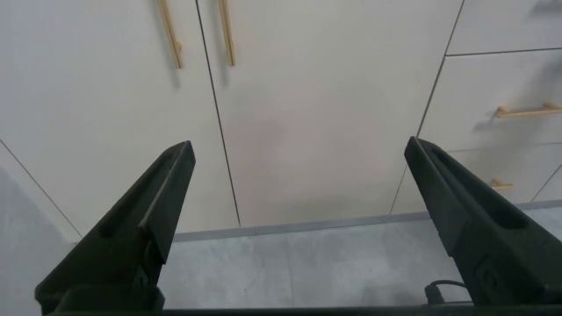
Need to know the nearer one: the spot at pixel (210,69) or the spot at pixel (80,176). Depth-wise, of the spot at pixel (210,69) and the spot at pixel (80,176), the nearer is the spot at pixel (210,69).
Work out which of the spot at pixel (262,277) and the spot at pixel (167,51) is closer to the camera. From the camera's viewpoint, the closer of the spot at pixel (262,277) and the spot at pixel (167,51) is the spot at pixel (167,51).
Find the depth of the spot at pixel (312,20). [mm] From where the picture was taken, the spot at pixel (312,20) is about 408 millimeters away.
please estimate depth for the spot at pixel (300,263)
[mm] The spot at pixel (300,263) lies at roughly 737 millimeters from the camera.
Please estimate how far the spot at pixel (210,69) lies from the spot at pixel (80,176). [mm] Going straight from the spot at pixel (210,69) to the spot at pixel (80,176) covers 334 millimeters.
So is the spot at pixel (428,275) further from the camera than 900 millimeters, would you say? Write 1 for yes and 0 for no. 0
